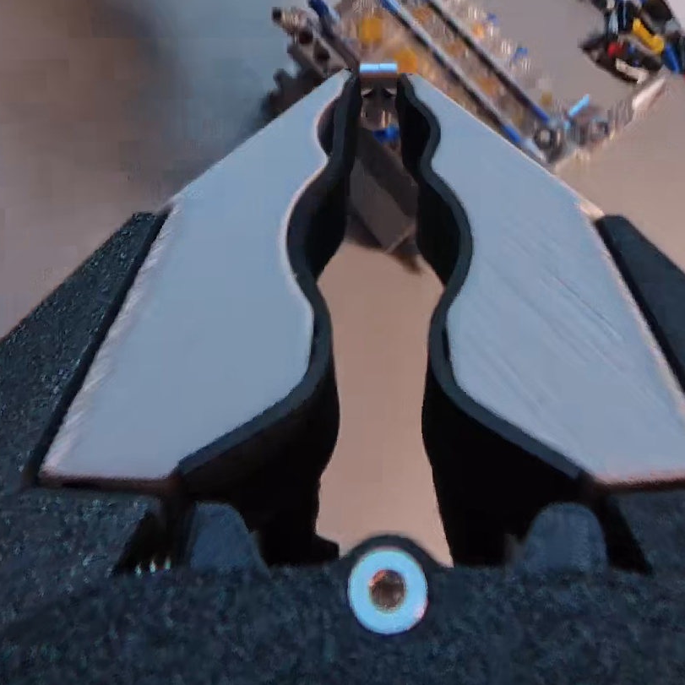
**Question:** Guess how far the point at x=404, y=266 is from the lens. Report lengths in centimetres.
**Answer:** About 24.0 centimetres.

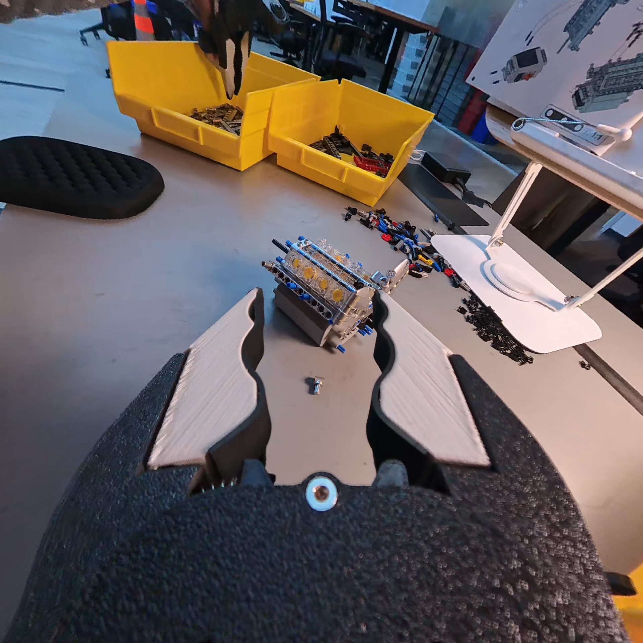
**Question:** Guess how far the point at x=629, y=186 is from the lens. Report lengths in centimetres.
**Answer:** About 23.4 centimetres.

